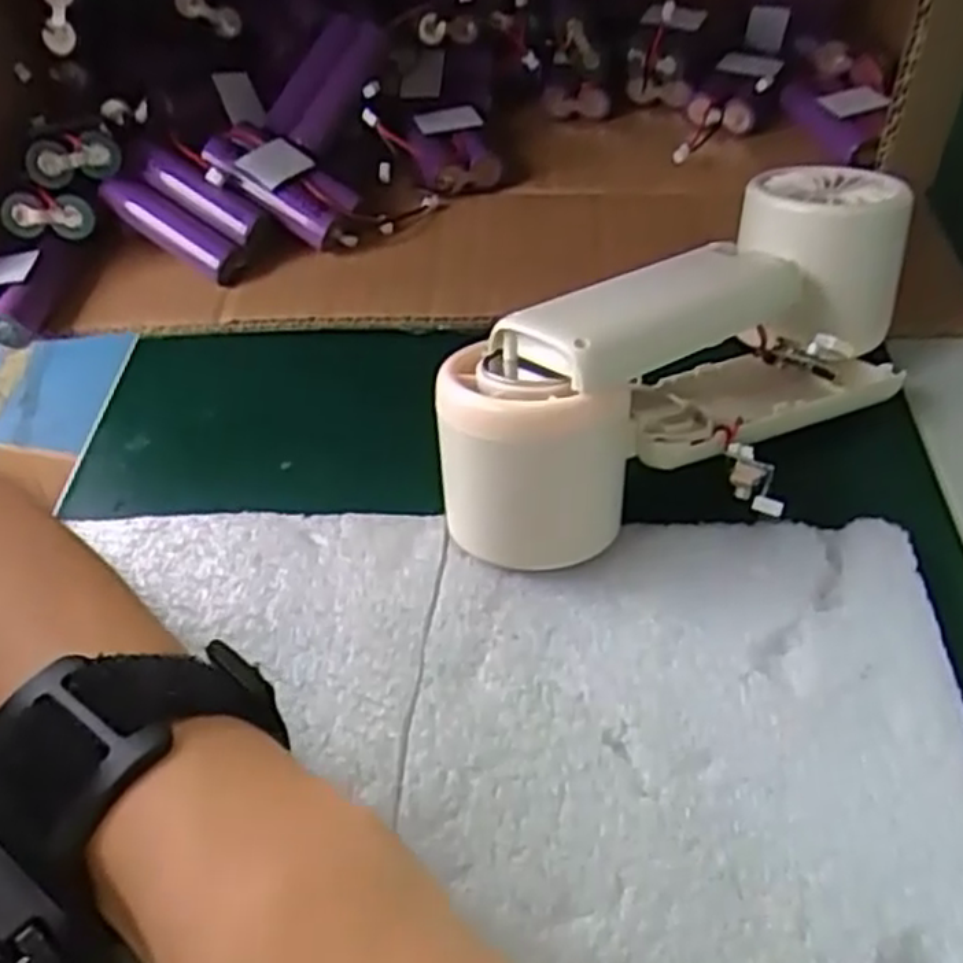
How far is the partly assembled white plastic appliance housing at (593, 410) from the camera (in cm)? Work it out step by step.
Opposite edges: (445, 521), (903, 265)
Actual size ≈ 16.8 cm
Size in the image = √((903 - 445)² + (521 - 265)²) = 525 px
Focal length ≈ 950 px
Distance from the camera = focal length · actual size / size in the image = 950 · 16.8 / 525 = 30.4 cm
